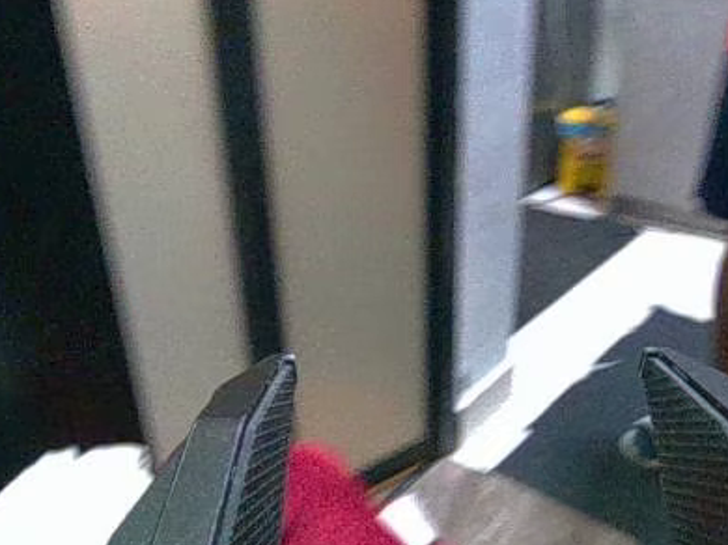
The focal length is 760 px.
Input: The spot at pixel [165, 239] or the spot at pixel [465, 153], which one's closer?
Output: spot at pixel [165, 239]
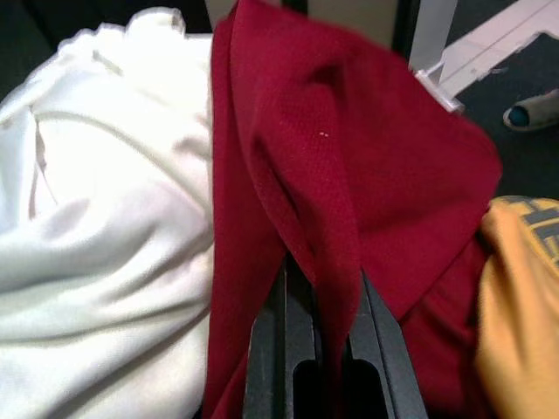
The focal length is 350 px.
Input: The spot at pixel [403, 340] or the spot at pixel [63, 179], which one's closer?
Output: spot at pixel [403, 340]
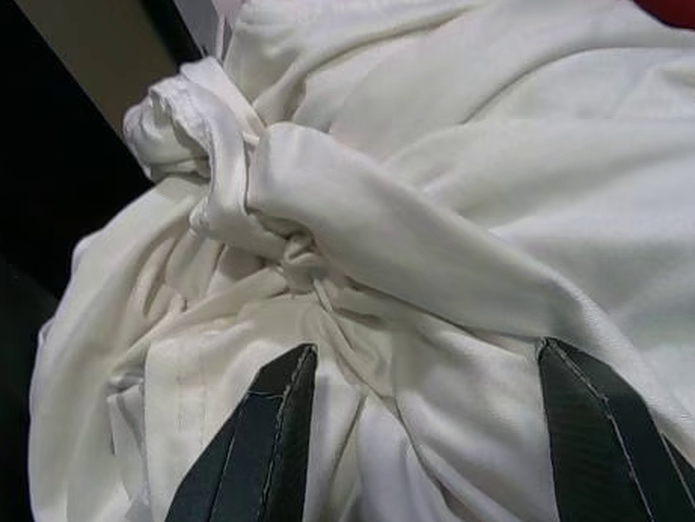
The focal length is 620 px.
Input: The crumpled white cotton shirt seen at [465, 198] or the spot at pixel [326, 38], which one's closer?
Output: crumpled white cotton shirt seen at [465, 198]
